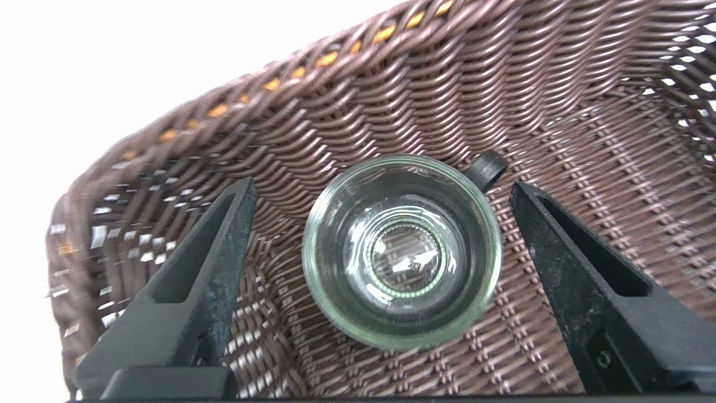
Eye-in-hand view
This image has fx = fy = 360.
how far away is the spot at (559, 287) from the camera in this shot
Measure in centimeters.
9.7 centimeters, roughly.

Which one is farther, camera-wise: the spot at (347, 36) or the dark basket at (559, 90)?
The dark basket at (559, 90) is further away.

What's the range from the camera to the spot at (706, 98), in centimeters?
I'd estimate 16.6 centimeters.

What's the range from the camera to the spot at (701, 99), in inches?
About 6.6 inches.

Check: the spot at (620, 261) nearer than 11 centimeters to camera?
Yes

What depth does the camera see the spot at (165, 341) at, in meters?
That's 0.067 meters.

